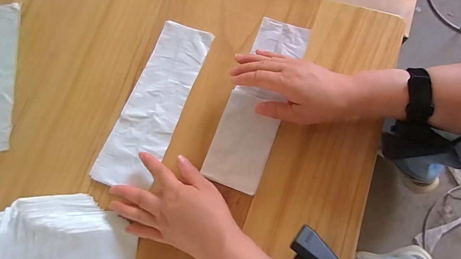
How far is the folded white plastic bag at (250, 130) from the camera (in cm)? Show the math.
Opposite edges: (285, 23), (226, 186)
Physical span ≈ 25.2 cm
Apparent span = √((285 - 226)² + (186 - 23)²) = 173 px
Focal length ≈ 290 px
Distance from the camera = focal length · physical span / apparent span = 290 · 25.2 / 173 = 42.2 cm
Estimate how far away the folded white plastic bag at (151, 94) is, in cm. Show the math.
Opposite edges: (183, 25), (112, 186)
Physical span ≈ 25.9 cm
Apparent span = √((183 - 112)² + (186 - 25)²) = 176 px
Distance from the camera = focal length · physical span / apparent span = 290 · 25.9 / 176 = 42.7 cm
